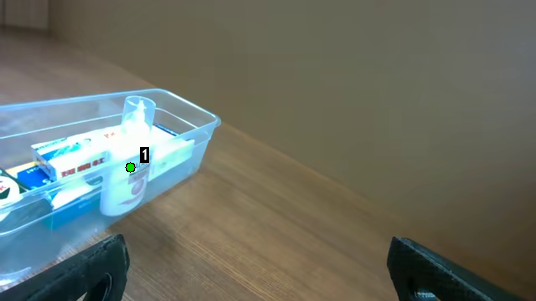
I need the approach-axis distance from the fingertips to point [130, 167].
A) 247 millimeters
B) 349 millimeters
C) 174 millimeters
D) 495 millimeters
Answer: C) 174 millimeters
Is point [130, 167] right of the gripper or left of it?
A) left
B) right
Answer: A) left
